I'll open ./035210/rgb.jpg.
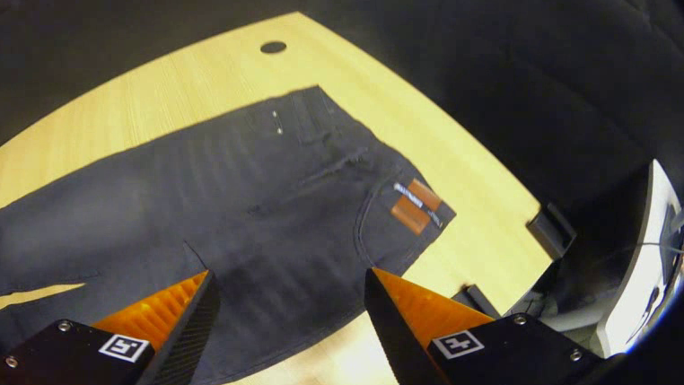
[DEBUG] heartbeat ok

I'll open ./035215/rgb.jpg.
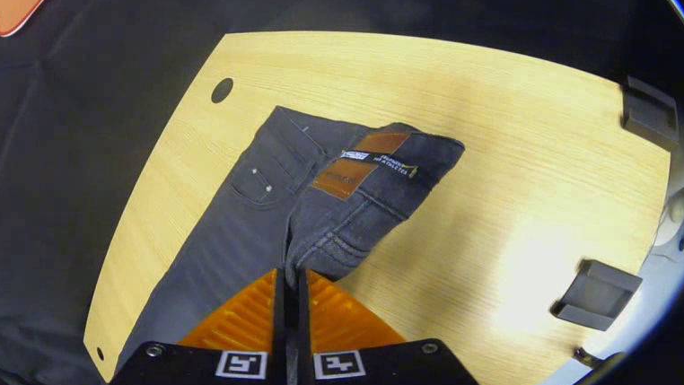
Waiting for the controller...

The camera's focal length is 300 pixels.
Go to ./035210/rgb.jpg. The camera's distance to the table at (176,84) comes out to 45 centimeters.
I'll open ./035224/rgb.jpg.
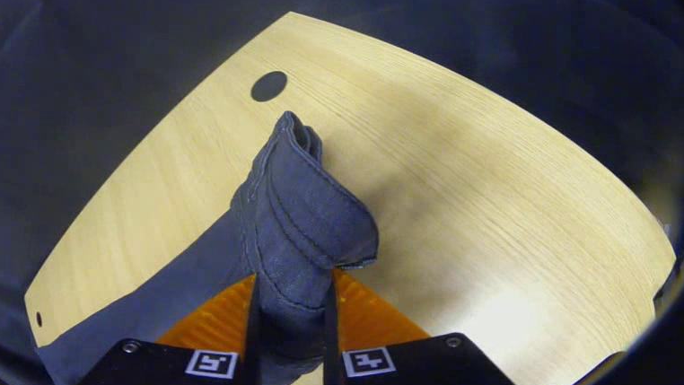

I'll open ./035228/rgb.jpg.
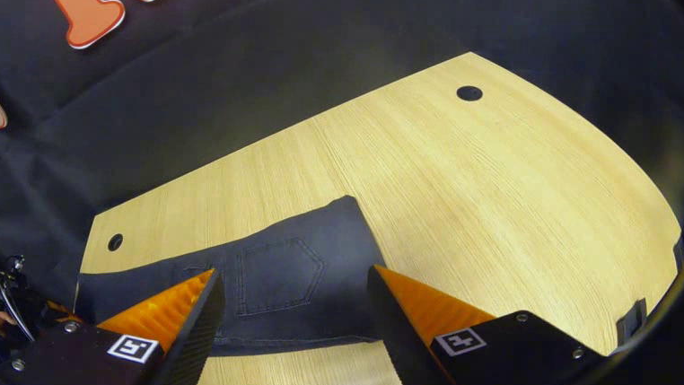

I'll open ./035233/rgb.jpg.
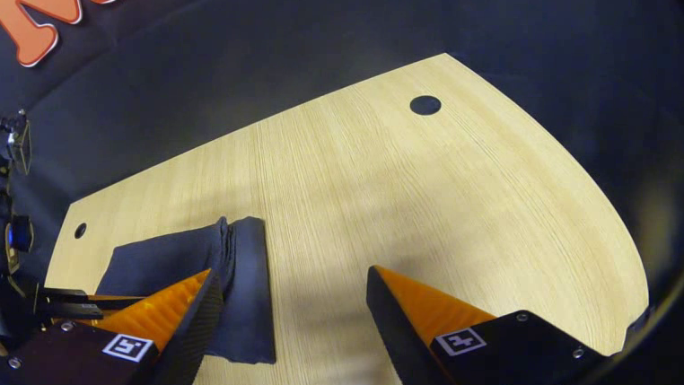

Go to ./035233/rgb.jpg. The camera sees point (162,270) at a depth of 35 centimeters.
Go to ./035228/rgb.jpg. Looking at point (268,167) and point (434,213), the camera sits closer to point (434,213).
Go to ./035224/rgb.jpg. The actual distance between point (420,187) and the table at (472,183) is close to 4 centimeters.
